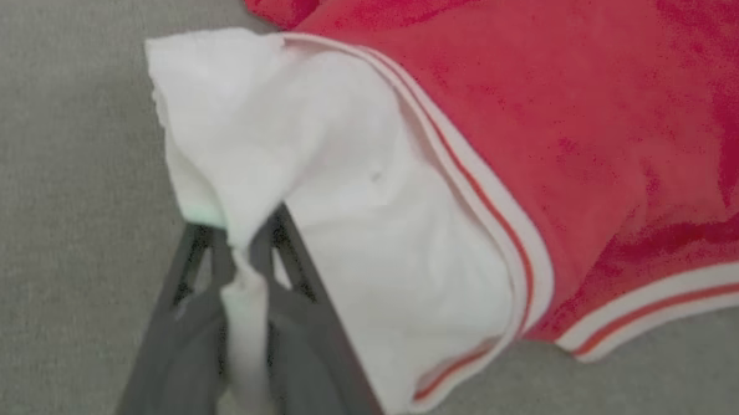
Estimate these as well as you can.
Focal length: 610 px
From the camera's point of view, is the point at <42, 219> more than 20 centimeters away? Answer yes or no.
Yes
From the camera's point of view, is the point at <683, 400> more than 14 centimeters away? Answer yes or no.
Yes
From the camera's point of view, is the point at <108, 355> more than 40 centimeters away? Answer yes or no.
No
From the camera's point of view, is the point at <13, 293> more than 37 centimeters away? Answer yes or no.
No
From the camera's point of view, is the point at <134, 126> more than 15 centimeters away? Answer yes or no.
Yes
